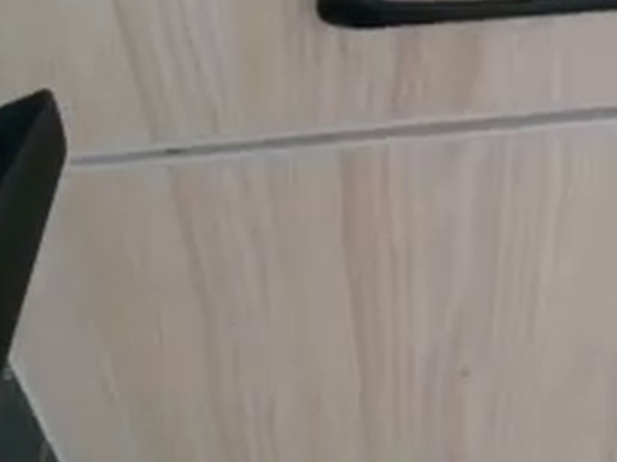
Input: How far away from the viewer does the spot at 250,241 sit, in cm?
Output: Maybe 41 centimeters.
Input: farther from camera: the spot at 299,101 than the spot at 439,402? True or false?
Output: False.
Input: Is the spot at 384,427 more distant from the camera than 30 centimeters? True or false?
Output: True.
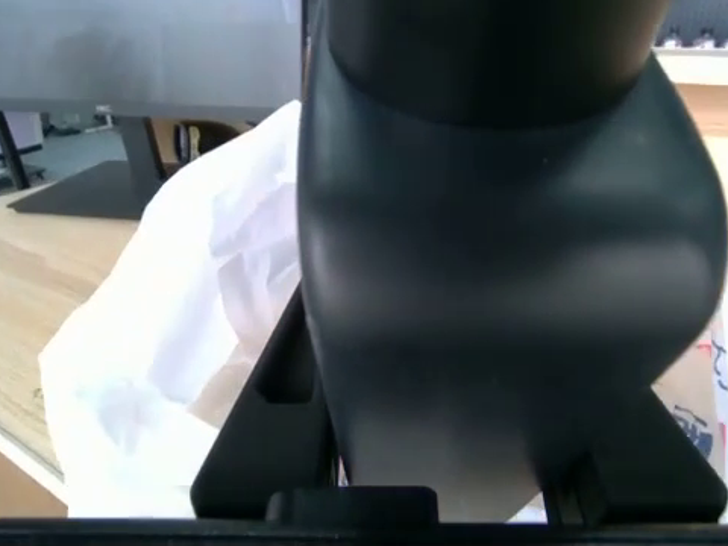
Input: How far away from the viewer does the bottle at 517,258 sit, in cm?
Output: Maybe 5 centimeters.
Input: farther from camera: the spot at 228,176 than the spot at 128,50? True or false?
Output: False.
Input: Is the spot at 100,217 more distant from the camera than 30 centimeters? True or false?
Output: True.
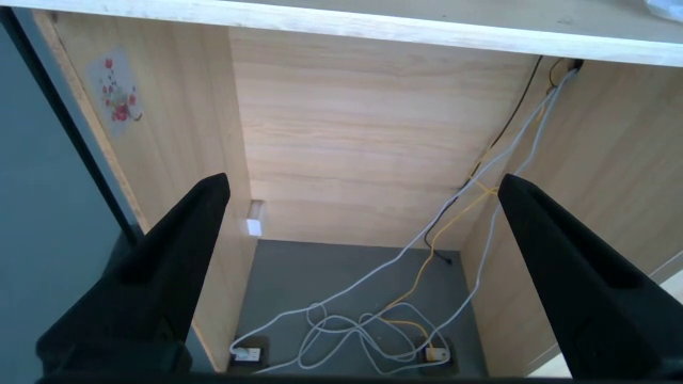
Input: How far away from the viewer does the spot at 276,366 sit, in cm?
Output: Maybe 102 centimeters.
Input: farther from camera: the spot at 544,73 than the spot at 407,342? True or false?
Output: False.
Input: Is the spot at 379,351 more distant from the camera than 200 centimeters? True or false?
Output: False.
